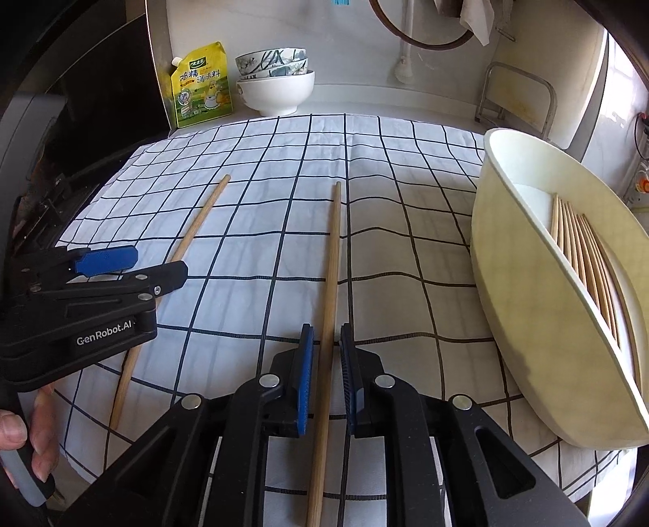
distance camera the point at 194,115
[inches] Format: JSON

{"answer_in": 14.9}

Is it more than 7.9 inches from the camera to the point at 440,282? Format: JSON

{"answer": false}

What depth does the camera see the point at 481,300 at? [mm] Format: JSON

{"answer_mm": 132}

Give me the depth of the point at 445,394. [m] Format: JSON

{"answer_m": 0.105}

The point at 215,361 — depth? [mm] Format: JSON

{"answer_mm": 120}

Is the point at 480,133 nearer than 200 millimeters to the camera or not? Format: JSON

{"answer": false}

